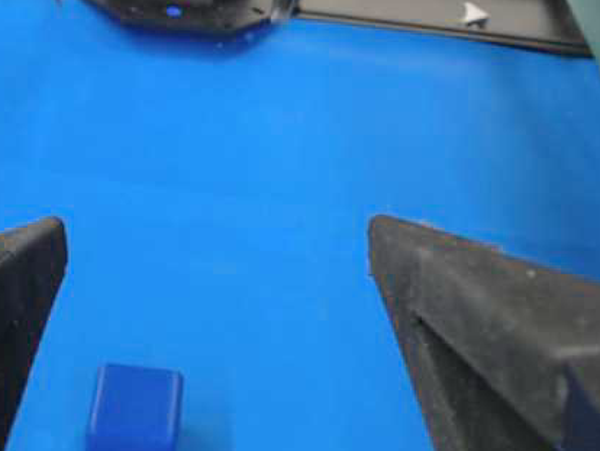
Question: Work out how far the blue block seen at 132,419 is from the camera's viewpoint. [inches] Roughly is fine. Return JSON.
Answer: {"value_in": 16}

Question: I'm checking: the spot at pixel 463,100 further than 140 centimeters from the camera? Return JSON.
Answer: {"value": false}

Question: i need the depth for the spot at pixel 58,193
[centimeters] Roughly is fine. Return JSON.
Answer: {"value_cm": 57}

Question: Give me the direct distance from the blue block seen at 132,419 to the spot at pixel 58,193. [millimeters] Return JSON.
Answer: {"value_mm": 206}

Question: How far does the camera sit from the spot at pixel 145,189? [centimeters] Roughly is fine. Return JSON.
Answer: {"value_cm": 59}

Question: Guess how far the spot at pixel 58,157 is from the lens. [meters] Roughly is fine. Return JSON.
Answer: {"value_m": 0.59}

